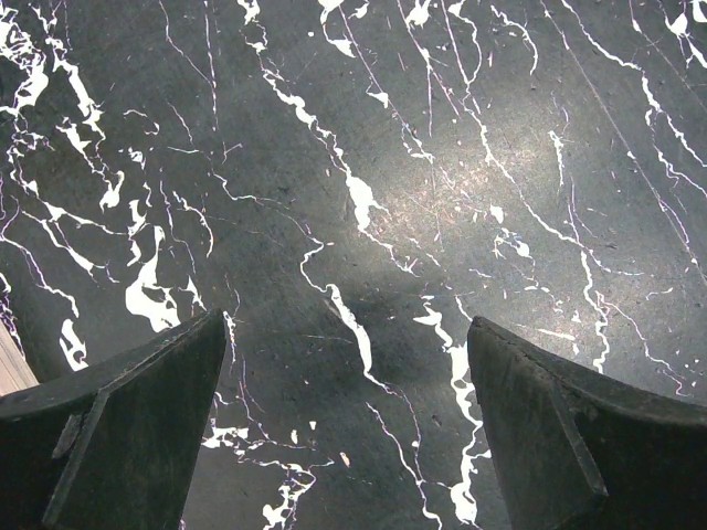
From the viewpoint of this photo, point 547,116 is 21 centimetres away.
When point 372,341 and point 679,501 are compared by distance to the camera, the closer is point 679,501.
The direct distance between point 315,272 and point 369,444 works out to 9 centimetres.
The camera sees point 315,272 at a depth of 22 centimetres.
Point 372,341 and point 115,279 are 14 centimetres apart.
